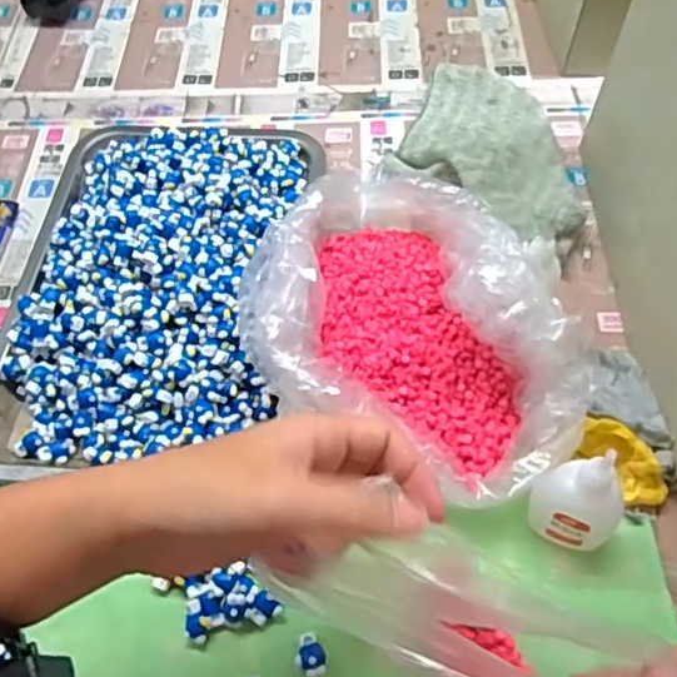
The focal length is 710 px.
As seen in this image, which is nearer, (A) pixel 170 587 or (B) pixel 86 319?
(A) pixel 170 587

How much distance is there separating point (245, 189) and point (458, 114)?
0.656 ft

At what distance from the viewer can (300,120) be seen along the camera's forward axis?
2.007 feet

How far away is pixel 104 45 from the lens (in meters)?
0.682

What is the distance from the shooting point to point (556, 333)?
399 millimetres

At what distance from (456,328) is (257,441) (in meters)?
0.212

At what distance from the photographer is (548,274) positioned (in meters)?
0.450

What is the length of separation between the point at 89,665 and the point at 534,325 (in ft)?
1.008

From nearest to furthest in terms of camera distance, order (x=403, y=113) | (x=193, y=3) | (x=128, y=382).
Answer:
(x=128, y=382), (x=403, y=113), (x=193, y=3)

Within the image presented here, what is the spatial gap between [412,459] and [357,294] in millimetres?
183

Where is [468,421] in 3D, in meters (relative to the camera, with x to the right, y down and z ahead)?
(0.079, 0.050, 0.443)

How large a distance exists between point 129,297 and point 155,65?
30.6 centimetres

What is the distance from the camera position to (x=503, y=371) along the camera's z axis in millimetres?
457

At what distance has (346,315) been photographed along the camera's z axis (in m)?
0.474

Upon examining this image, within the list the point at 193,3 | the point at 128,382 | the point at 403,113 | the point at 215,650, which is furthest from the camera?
the point at 193,3

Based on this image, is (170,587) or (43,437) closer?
(170,587)

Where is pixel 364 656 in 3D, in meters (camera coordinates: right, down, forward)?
(0.013, 0.166, 0.387)

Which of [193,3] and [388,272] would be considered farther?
[193,3]

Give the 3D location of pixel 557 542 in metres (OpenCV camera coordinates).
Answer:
(0.124, 0.115, 0.418)

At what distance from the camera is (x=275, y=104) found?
0.625m

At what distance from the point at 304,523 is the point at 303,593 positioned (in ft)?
0.199

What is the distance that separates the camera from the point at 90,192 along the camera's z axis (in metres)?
0.548

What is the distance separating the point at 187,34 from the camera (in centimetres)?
68.0
